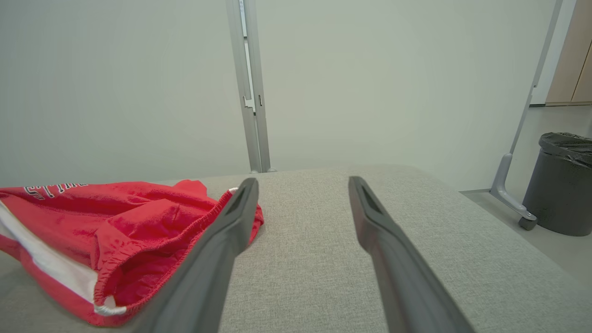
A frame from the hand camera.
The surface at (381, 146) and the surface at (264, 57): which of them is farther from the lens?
The surface at (381, 146)
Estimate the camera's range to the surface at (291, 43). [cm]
68.9 cm
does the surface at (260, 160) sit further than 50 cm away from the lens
Yes
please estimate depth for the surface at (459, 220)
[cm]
34.8 cm
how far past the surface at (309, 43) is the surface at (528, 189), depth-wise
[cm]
19.0 cm
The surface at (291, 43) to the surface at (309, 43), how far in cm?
5.3 cm
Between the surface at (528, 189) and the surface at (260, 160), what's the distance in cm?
107.2 cm
